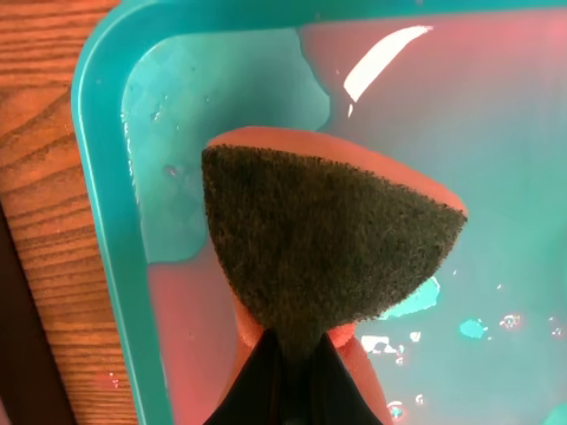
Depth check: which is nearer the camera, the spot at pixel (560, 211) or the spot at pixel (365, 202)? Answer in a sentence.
That's the spot at pixel (365, 202).

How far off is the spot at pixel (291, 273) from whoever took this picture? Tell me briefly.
Somewhere near 0.085 meters.

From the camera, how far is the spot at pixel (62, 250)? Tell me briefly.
0.196 meters or so.

